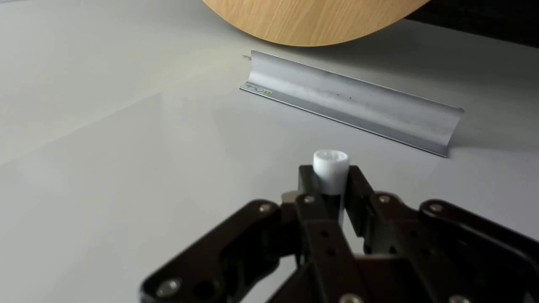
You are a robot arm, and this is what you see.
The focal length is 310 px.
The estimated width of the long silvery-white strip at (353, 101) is 63 mm.
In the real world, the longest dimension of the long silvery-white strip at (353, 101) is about 306 mm.
